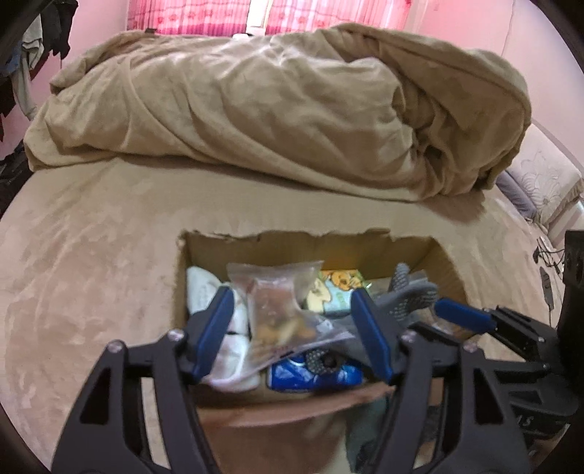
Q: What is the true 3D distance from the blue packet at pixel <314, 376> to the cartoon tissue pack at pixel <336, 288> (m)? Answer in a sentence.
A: Taking depth into account, the blue packet at pixel <314, 376> and the cartoon tissue pack at pixel <336, 288> are 0.076 m apart.
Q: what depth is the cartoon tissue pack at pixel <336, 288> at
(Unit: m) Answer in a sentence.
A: From the lens, the cartoon tissue pack at pixel <336, 288> is about 0.184 m away.
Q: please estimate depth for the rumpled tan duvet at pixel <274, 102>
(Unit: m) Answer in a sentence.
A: The rumpled tan duvet at pixel <274, 102> lies at roughly 0.264 m from the camera.
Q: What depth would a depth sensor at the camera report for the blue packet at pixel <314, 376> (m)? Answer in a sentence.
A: The blue packet at pixel <314, 376> appears at a camera distance of 0.138 m.
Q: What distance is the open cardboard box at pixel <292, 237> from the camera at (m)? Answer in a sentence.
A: Measured from the camera, the open cardboard box at pixel <292, 237> is 0.170 m away.
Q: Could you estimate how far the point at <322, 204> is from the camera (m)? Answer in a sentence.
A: From the lens, the point at <322, 204> is about 0.315 m away.
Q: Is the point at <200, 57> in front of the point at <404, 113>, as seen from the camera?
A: Yes.
